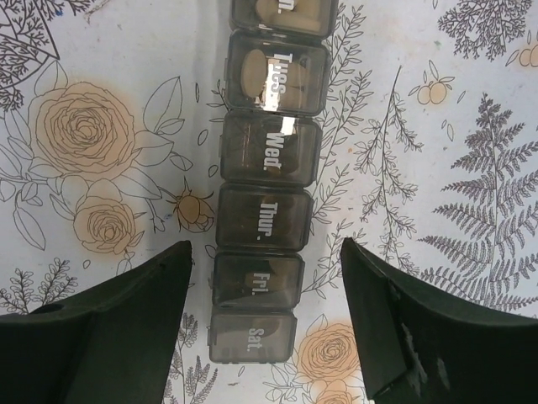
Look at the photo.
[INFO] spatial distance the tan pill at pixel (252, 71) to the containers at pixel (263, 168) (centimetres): 3.7
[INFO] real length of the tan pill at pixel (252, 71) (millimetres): 18
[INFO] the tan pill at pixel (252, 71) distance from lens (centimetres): 12.4
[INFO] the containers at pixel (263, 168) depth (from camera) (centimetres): 13.2
